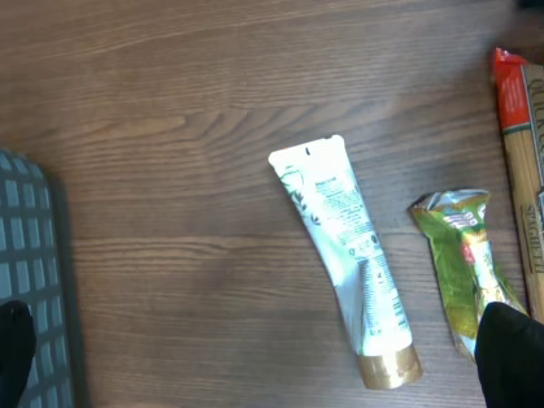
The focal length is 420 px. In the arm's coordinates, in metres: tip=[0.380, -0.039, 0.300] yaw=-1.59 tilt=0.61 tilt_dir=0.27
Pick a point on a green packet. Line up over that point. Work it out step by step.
Green packet: at (449, 212)
Spot straight below the gripper: (310, 254)
Error right in the image ≈ 0.109 m
Error up in the image ≈ 0.037 m
Image right, in the arm's axes = (cos(yaw), sin(yaw)) = (cos(-1.59), sin(-1.59)) = (-0.019, -1.000)
Image up, in the arm's axes = (-sin(yaw), cos(yaw)) = (1.000, -0.019)
Move = error right · image right + error up · image up = 0.109 · (-0.019, -1.000) + 0.037 · (1.000, -0.019) = (0.035, -0.110) m
New position = tip + move = (0.380, -0.039) + (0.035, -0.110) = (0.415, -0.149) m
Length of the move = √(0.035² + (-0.110)²) = 0.115 m
Lined up already (within 0.02 m)? 0.115 ≥ 0.02, so no
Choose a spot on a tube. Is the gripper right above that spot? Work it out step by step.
Tube: at (312, 164)
Spot straight below the gripper: (310, 254)
Error right in the image ≈ 0.004 m
Error up in the image ≈ 0.080 m
Image right, in the arm's axes = (cos(yaw), sin(yaw)) = (cos(-1.59), sin(-1.59)) = (-0.019, -1.000)
Image up, in the arm's axes = (-sin(yaw), cos(yaw)) = (1.000, -0.019)
Move = error right · image right + error up · image up = 0.004 · (-0.019, -1.000) + 0.080 · (1.000, -0.019) = (0.080, -0.006) m
New position = tip + move = (0.380, -0.039) + (0.080, -0.006) = (0.460, -0.045) m
Length of the move = √(0.080² + (-0.006)²) = 0.080 m
Lined up (within 0.02 m)? 0.080 ≥ 0.02, so no
